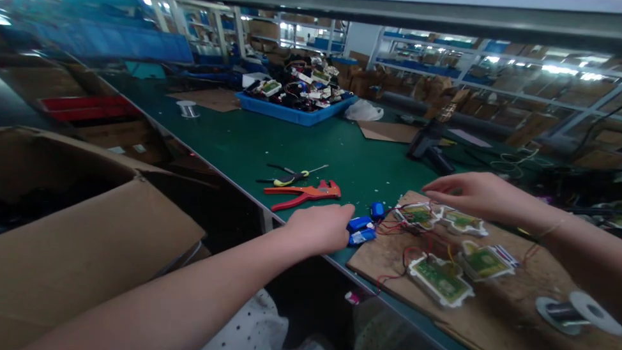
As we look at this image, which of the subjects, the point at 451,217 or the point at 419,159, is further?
the point at 419,159

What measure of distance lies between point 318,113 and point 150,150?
1571mm

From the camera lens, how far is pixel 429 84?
4.218 m

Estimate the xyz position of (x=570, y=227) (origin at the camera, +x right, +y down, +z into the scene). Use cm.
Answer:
(26.3, 7.0, 16.7)

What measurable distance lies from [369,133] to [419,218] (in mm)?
585

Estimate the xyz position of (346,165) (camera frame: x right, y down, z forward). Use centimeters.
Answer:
(11.4, -3.6, 60.7)

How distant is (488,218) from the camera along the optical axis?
8.44 inches

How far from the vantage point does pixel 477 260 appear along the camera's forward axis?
306 mm

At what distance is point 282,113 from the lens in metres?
0.857

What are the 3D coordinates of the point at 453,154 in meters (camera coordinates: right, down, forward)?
(0.599, -0.113, 0.776)

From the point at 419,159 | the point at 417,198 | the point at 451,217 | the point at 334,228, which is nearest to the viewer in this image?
the point at 334,228

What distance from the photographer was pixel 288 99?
0.843 metres

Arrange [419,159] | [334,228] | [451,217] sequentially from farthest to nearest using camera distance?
[419,159] → [451,217] → [334,228]

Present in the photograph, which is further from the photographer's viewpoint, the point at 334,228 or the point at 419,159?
the point at 419,159

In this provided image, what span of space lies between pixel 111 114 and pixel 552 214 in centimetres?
205.3

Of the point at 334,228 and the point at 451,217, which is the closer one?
the point at 334,228

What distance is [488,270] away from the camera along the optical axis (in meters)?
0.295

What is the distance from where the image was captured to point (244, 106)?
96.0 cm

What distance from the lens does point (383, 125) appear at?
0.978 m

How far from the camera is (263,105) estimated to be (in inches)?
34.86

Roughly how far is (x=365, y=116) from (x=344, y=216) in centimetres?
86.4

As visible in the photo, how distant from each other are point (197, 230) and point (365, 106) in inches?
37.40

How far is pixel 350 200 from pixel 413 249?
0.632 ft
